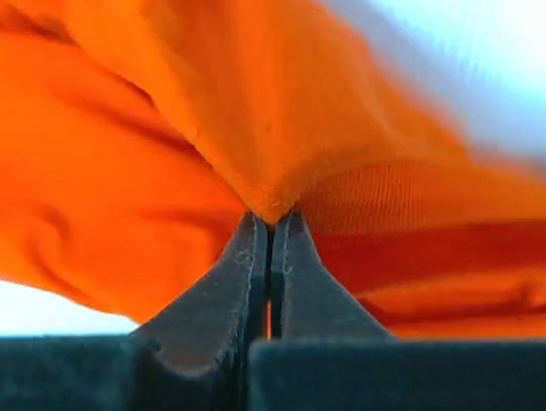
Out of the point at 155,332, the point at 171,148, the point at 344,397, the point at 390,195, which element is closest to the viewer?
the point at 344,397

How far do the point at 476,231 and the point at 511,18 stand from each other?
8.5 centimetres

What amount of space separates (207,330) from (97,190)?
0.643 feet

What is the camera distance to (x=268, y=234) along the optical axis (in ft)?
0.43

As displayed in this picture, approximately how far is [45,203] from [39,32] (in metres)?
0.07

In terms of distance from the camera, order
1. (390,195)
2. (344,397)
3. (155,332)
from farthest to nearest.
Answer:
(390,195), (155,332), (344,397)

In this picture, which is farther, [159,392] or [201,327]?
[201,327]

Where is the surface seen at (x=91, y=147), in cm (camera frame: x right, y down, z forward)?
(-7.5, -2.5, 26.3)

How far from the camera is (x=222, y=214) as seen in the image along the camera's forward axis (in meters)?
0.25

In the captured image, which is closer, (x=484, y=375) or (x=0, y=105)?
(x=484, y=375)

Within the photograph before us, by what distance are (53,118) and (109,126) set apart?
0.084 feet

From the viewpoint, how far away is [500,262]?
0.23 metres

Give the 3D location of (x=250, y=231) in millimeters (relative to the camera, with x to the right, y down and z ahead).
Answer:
(-4, 5, 131)

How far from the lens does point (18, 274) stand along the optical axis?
28.2 centimetres

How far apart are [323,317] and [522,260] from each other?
0.16 meters

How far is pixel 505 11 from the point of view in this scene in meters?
0.23

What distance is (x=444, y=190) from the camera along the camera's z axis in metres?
0.22

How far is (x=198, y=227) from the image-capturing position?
0.837 feet

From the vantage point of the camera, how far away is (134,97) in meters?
0.26

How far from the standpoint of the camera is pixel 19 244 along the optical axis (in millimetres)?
274

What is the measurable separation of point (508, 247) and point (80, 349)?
0.21 m

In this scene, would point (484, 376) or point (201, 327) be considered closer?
point (484, 376)

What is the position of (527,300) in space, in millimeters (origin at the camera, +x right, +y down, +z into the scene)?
(94, 35, 230)
